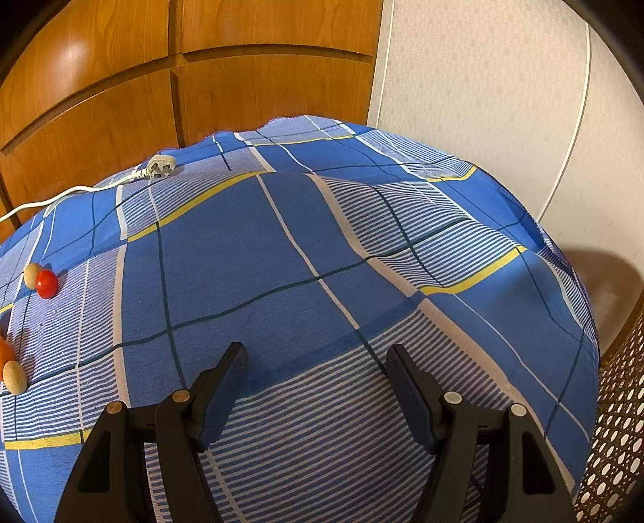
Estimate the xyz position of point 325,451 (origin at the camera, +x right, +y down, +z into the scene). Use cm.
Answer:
(0.3, 7.1, 8.5)

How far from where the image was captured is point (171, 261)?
0.151 meters

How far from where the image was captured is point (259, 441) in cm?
8.6

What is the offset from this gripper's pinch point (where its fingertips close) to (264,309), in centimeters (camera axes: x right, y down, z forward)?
(-3.0, -2.1, 0.3)

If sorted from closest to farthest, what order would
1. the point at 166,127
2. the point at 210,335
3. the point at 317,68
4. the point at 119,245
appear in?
the point at 210,335, the point at 119,245, the point at 166,127, the point at 317,68

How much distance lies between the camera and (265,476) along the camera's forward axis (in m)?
0.075

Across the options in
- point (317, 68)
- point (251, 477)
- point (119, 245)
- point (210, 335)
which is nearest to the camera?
point (251, 477)

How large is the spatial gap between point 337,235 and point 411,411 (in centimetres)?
12.9

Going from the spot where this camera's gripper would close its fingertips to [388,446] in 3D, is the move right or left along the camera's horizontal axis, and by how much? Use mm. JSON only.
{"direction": "right", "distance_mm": 30}

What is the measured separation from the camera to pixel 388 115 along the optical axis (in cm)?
41.3

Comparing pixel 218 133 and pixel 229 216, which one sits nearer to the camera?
pixel 229 216

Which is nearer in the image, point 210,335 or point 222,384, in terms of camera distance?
point 222,384

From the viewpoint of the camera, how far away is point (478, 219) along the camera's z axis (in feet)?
0.744

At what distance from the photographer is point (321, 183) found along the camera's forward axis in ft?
0.584

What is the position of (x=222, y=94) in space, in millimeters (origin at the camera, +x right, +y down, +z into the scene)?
(-150, -295, 288)

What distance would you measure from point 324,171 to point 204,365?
0.224 meters

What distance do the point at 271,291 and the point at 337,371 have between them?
0.059 metres

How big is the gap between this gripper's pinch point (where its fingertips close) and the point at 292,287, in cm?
3.9

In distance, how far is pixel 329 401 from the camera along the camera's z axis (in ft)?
0.333

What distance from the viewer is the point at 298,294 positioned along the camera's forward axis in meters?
0.140

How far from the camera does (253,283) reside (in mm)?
144

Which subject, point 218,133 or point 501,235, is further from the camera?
point 218,133

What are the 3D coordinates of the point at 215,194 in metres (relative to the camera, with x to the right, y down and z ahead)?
(-0.080, -0.068, 0.175)

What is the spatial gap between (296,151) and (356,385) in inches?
11.10

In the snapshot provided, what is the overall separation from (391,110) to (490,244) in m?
0.399

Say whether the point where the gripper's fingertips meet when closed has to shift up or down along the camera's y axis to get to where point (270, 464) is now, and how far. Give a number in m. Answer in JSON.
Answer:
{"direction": "down", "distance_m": 0.038}
